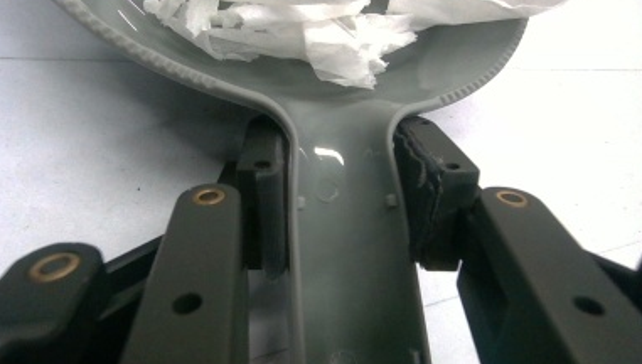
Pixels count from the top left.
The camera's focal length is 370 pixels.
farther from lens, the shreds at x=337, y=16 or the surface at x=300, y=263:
the shreds at x=337, y=16
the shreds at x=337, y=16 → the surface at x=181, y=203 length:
6.8 centimetres
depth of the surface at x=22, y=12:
10.2 centimetres
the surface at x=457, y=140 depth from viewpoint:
14.5 centimetres
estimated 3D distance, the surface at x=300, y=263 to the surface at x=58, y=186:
6.6 centimetres
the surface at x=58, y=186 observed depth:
9.2 centimetres
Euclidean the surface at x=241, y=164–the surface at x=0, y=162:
6.3 centimetres
